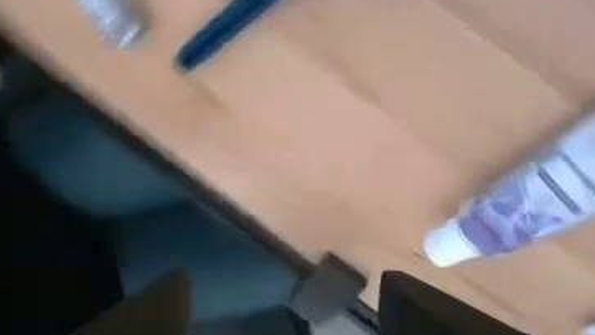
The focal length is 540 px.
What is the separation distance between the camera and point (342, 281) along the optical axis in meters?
0.27

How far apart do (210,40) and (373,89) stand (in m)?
0.07

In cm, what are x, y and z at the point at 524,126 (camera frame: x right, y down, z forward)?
(7.6, -1.4, 19.0)

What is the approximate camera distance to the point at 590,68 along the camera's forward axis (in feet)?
0.56

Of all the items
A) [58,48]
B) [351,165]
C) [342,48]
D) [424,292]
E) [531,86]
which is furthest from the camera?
[58,48]

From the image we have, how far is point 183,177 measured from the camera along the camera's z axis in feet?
0.96

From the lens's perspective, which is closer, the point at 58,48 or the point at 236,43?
the point at 236,43

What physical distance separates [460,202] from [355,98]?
0.06 metres

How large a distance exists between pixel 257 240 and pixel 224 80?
3.87 inches

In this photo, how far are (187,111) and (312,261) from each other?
0.10 meters

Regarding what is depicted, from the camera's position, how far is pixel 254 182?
0.883 ft

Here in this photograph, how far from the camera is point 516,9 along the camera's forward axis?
0.17 metres

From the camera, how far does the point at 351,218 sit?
254mm

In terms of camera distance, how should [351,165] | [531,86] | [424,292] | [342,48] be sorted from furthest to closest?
[351,165], [342,48], [531,86], [424,292]

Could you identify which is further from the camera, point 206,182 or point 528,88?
point 206,182

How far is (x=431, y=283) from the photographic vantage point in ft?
0.84

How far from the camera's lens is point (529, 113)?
0.613 feet

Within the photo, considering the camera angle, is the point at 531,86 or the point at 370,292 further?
the point at 370,292

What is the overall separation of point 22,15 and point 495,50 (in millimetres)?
230

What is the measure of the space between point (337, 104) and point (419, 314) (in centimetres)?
14.0

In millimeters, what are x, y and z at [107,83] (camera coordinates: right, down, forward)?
(-99, -44, 273)

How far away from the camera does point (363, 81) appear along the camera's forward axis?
20.7cm

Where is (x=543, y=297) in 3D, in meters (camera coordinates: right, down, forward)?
(0.102, 0.055, 0.232)
